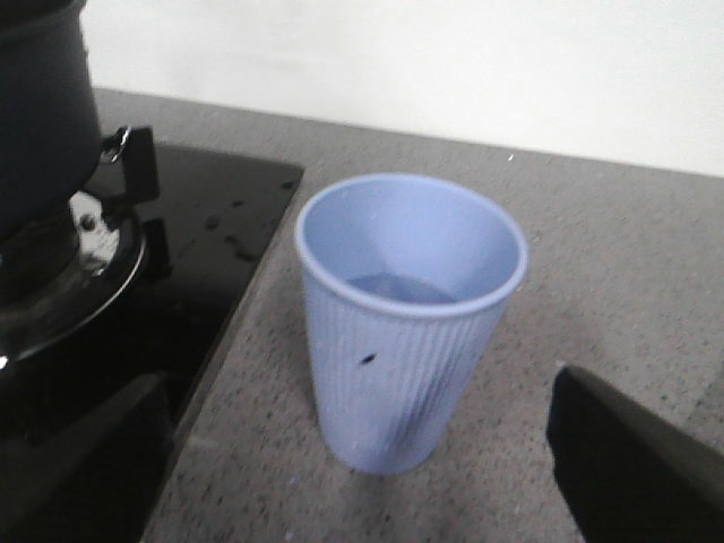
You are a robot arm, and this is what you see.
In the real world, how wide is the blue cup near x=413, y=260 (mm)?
71 millimeters.
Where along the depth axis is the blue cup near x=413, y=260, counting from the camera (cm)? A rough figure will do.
25 centimeters.
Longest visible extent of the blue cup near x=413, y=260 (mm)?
115 millimeters.
